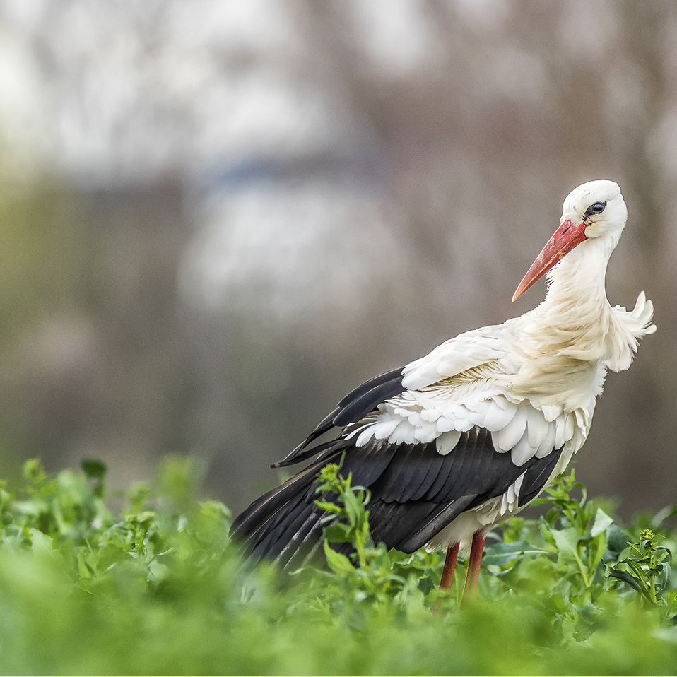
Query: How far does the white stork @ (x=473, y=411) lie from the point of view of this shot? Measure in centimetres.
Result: 196.7 cm
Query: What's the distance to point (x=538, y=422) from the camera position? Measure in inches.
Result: 77.8 in
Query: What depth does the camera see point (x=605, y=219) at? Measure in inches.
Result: 82.7 in
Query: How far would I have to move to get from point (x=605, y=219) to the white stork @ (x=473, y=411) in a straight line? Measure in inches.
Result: 16.2 in
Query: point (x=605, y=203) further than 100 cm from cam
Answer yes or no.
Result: yes
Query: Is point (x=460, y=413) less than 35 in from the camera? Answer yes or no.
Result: no
